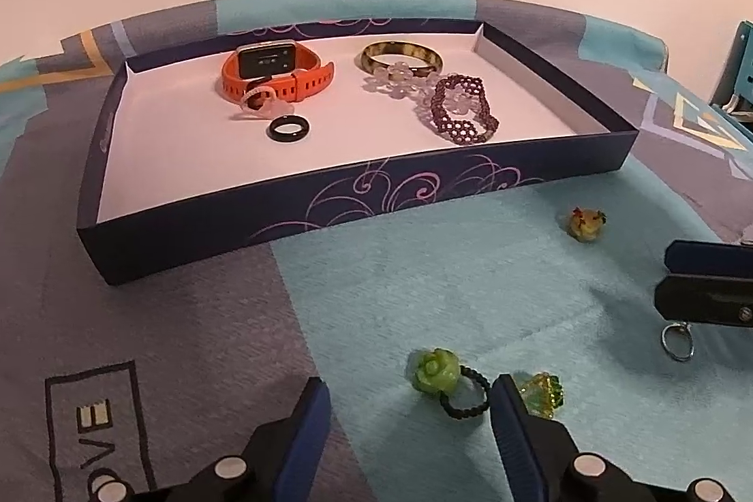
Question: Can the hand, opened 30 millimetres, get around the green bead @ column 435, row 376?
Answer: Yes.

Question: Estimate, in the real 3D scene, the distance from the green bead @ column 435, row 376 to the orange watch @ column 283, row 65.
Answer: 238 millimetres.

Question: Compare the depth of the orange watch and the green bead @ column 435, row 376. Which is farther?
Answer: The orange watch.

